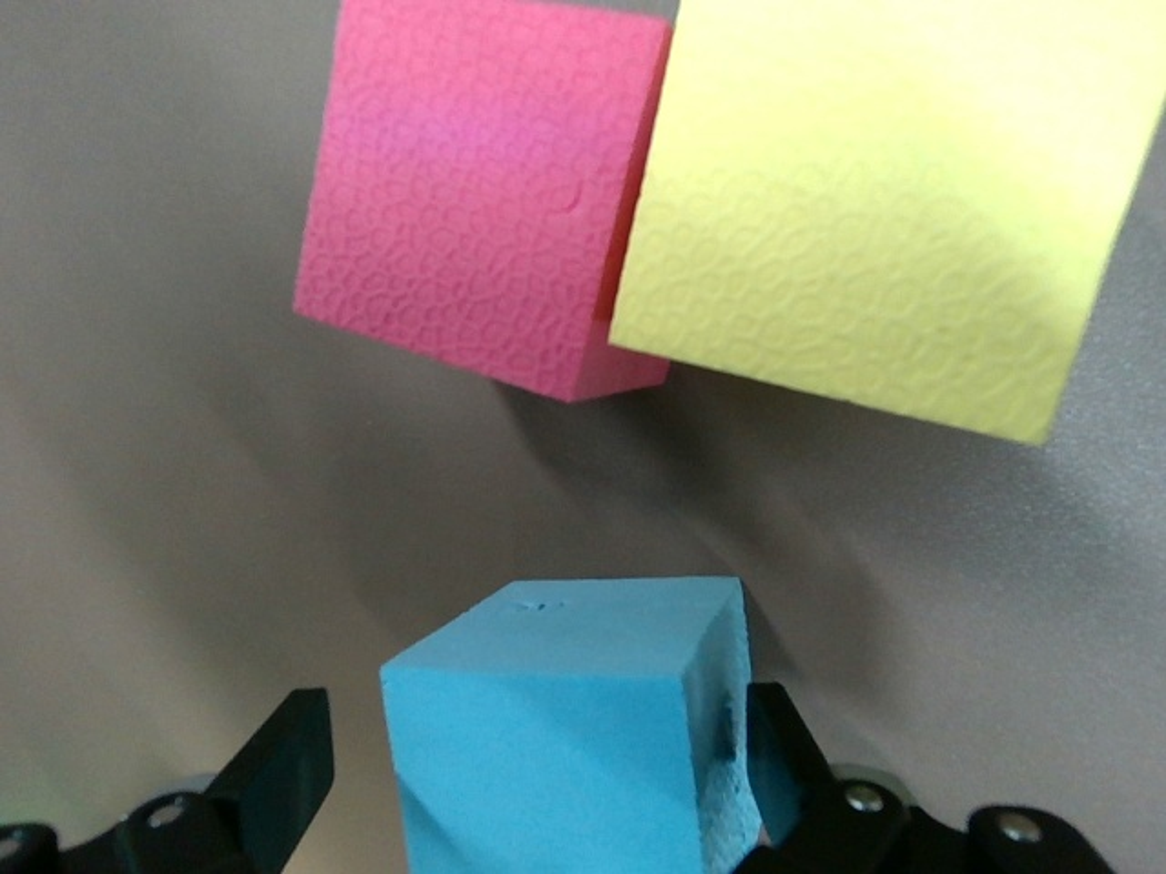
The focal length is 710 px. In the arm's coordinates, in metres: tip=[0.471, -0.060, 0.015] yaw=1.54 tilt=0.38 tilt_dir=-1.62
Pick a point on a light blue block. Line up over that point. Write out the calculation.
Light blue block: at (547, 731)
Where the gripper would land: (540, 696)
Error right in the picture ≈ 0.020 m
Error up in the picture ≈ 0.015 m, after correcting for the viewing angle (in raw pixels, the point is below the landing spot)
Picture right, in the arm's axes = (cos(yaw), sin(yaw)) = (cos(1.54), sin(1.54)) = (0.031, 1.000)
Picture up, in the arm's axes = (-sin(yaw), cos(yaw)) = (-1.000, 0.031)
Move = error right × picture right + error up × picture up = 0.020 × (0.031, 1.000) + 0.015 × (-1.000, 0.031) = (-0.014, 0.020) m
Goal = tip + move = (0.471, -0.060) + (-0.014, 0.020) = (0.457, -0.040) m
Length of the move = √((-0.014)² + 0.020²) = 0.024 m
Already lined up (within 0.02 m)? 0.024 ≥ 0.02, so no
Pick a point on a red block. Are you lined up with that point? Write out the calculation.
Red block: at (474, 201)
Where the gripper would land: (540, 696)
Error right in the picture ≈ 0.008 m, after correcting for the viewing angle (in raw pixels, the point is left of the landing spot)
Error up in the picture ≈ 0.103 m
Picture right, in the arm's axes = (cos(yaw), sin(yaw)) = (cos(1.54), sin(1.54)) = (0.031, 1.000)
Picture up, in the arm's axes = (-sin(yaw), cos(yaw)) = (-1.000, 0.031)
Move = error right × picture right + error up × picture up = 0.008 × (0.031, 1.000) + 0.103 × (-1.000, 0.031) = (-0.103, 0.011) m
Goal = tip + move = (0.471, -0.060) + (-0.103, 0.011) = (0.368, -0.049) m
Length of the move = √((-0.103)² + 0.011²) = 0.104 m
Lined up (within 0.02 m)? 0.104 ≥ 0.02, so no
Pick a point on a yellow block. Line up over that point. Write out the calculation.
Yellow block: at (875, 201)
Where the gripper would land: (540, 696)
Error right in the picture ≈ 0.069 m
Error up in the picture ≈ 0.097 m
Picture right, in the arm's axes = (cos(yaw), sin(yaw)) = (cos(1.54), sin(1.54)) = (0.031, 1.000)
Picture up, in the arm's axes = (-sin(yaw), cos(yaw)) = (-1.000, 0.031)
Move = error right × picture right + error up × picture up = 0.069 × (0.031, 1.000) + 0.097 × (-1.000, 0.031) = (-0.095, 0.072) m
Goal = tip + move = (0.471, -0.060) + (-0.095, 0.072) = (0.376, 0.012) m
Length of the move = √((-0.095)² + 0.072²) = 0.119 m
Already lined up (within 0.02 m)? 0.119 ≥ 0.02, so no
